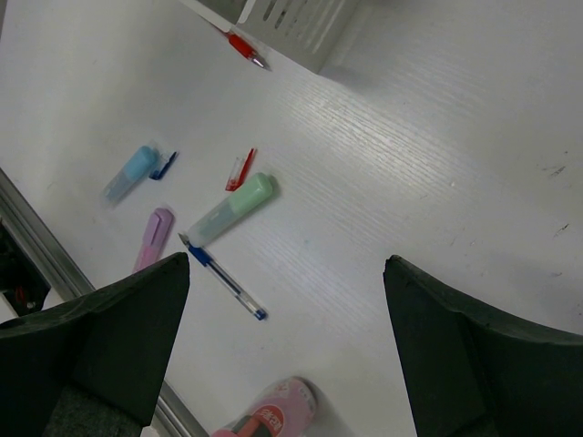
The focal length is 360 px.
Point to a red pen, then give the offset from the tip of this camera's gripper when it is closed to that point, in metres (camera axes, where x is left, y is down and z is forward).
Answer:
[244, 48], offset (0.046, -0.177, 0.186)

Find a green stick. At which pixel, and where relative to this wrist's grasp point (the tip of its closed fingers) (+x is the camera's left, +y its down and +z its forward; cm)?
[232,208], offset (5.7, -2.6, 19.1)

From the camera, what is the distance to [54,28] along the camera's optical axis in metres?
0.521

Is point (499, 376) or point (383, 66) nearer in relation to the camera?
point (499, 376)

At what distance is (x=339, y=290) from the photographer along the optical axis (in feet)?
0.996

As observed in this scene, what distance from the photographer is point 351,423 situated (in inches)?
11.93

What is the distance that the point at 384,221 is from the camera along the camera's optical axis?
0.281 m

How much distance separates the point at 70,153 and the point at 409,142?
1.584 feet

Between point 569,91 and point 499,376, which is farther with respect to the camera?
point 569,91

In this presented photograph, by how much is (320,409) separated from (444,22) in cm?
32.9

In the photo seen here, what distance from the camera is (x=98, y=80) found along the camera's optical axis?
46.9cm

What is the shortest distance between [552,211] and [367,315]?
150mm

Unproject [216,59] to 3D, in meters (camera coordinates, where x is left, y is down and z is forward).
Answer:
(0.085, -0.159, 0.362)

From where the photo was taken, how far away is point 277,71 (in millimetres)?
325

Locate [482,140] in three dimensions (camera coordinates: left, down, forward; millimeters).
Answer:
(-125, -52, 243)

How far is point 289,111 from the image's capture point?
320 mm

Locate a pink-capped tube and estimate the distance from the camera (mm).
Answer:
[273,414], 276 mm

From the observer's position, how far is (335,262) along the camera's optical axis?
304 millimetres

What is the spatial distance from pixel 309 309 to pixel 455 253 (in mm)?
134

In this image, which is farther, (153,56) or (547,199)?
(153,56)
